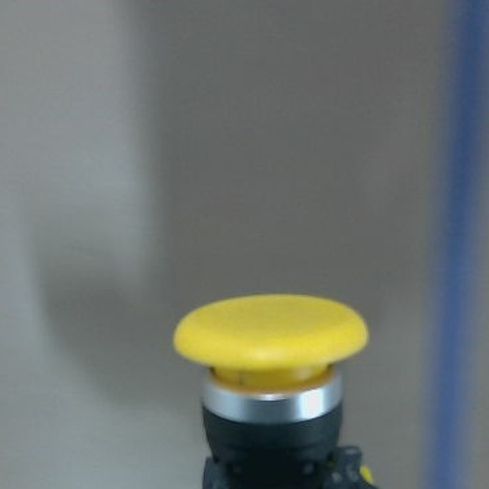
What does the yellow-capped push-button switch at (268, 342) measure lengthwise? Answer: It measures roughly 0.044 metres.
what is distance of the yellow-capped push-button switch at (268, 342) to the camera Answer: Depth: 0.134 metres.
